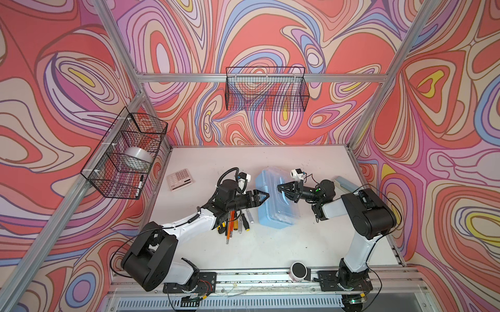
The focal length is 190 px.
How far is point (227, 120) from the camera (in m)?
1.135
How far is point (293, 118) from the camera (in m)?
1.140
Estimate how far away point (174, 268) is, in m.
0.535
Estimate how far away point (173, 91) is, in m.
0.987
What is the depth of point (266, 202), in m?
0.843
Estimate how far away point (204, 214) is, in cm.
60.2
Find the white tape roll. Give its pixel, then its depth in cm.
(139, 160), 71.3 cm
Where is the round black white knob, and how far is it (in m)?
(298, 272), 0.727 m
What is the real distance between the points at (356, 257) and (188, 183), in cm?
80.3
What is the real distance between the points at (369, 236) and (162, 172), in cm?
108.5
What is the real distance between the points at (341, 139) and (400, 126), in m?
0.420
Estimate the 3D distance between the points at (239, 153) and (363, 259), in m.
0.879
